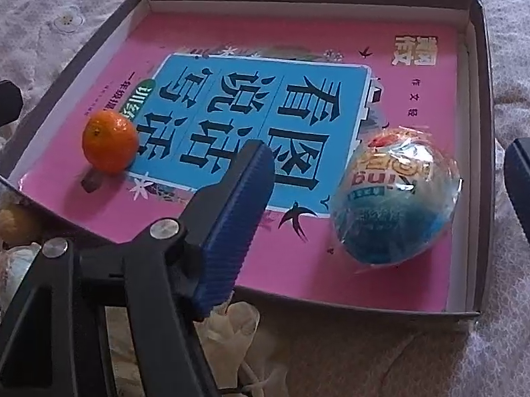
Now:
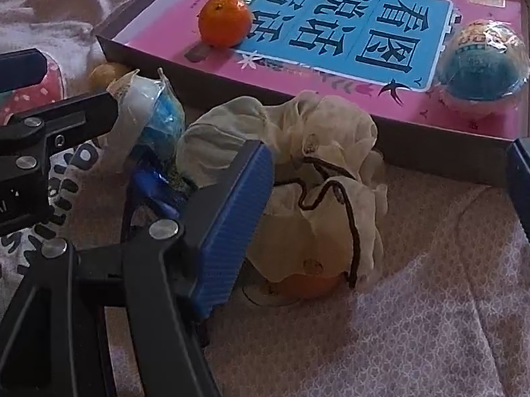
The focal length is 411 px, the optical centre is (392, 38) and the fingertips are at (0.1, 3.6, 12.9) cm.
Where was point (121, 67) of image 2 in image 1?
[19, 212]
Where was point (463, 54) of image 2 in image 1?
[357, 203]
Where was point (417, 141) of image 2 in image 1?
[314, 311]
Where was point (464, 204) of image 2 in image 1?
[387, 364]
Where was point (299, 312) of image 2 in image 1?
out of view
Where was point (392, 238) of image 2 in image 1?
out of view
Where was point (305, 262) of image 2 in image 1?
out of view
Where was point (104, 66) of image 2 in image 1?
[5, 212]
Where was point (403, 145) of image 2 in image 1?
[304, 311]
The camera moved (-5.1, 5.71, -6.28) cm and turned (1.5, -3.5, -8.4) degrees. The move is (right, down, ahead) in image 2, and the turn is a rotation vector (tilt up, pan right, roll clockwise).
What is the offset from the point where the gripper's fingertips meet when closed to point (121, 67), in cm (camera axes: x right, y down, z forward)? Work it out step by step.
Match in image 1: (19, 212)
Lens distortion: too large to triangulate
Depth by eye ≈ 22.9 cm
Right of the camera ≈ -18.0 cm
Down from the camera ≈ 1.9 cm
Offset = (right, down, depth) - fingertips = (-18.0, 1.9, 22.9) - (0.1, 3.6, 12.9) = (-18.1, -1.7, 10.0) cm
Is that point where the fingertips would close? no
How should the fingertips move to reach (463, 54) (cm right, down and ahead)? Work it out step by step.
Match in image 1: (357, 203)
Lens distortion: small
With the camera's turn undone = (357, 203) rotated by (-1.5, 3.5, 8.4) degrees = (357, 210)
Disparity in y = 210 - 54 = 156 px
Pixels from centre = 210 - 38 = 172 px
Depth = (focal length × move down - pixels from centre × move ahead) / disparity = (411 × 5.71 - 172 × (-6.28)) / 156 = (2346.81 - (-1080.16)) / 156 = 3426.97 / 156 = 22.0 cm
Right of the camera = (x - centre x) × depth / focal length = (463 - 392) × 22.0 / 411 = 3.8 cm
Down from the camera = (y - centre y) × depth / focal length = (54 - 38) × 22.0 / 411 = 0.9 cm
Offset = (right, down, depth) - fingertips = (3.8, 0.9, 22.0) - (0.1, 3.6, 12.9) = (3.7, -2.7, 9.1) cm
Is that point where the fingertips would close? no
